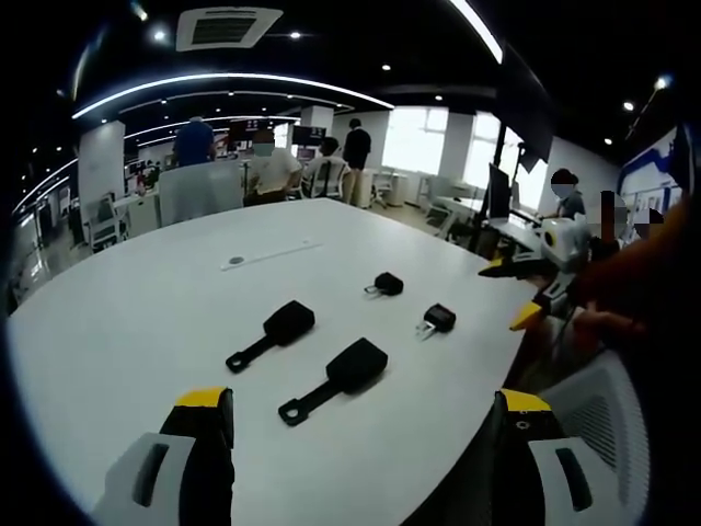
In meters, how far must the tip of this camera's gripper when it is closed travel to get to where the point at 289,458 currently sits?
0.16

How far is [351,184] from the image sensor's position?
11.013ft

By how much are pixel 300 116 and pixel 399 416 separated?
7051 mm

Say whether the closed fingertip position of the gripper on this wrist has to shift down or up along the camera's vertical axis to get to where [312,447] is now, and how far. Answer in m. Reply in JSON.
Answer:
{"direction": "down", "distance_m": 0.120}

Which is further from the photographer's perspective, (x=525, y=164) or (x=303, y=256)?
(x=525, y=164)

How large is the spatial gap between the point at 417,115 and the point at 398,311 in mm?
5625

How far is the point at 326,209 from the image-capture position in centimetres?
100.9

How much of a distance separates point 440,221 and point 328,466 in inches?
101.64

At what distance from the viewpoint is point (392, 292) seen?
1.547ft

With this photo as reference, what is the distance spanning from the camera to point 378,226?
86.3cm

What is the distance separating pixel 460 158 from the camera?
4.00 meters

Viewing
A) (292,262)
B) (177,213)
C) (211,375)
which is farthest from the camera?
(177,213)

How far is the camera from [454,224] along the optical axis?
248.3cm

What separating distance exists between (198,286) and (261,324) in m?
0.20

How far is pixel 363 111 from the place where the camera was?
513.4cm

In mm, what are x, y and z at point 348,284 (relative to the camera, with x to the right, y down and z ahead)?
(-26, 8, 488)

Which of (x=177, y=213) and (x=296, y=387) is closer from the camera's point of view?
(x=296, y=387)

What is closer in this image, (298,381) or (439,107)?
(298,381)

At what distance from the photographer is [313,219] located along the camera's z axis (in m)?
0.85

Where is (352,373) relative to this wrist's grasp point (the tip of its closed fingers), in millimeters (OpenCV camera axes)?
(-14, 53, 149)

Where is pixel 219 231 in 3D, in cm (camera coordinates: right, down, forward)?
(-48.4, -16.7, 67.7)

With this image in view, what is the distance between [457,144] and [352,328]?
5045 mm

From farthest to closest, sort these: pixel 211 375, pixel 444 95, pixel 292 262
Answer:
pixel 444 95, pixel 292 262, pixel 211 375

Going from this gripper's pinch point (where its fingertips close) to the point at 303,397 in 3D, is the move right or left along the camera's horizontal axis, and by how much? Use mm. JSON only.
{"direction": "left", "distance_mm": 72}

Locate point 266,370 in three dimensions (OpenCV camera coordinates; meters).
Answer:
(-0.126, 0.121, 0.276)

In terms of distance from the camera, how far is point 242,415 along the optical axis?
0.21 metres

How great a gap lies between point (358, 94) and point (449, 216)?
13.852ft
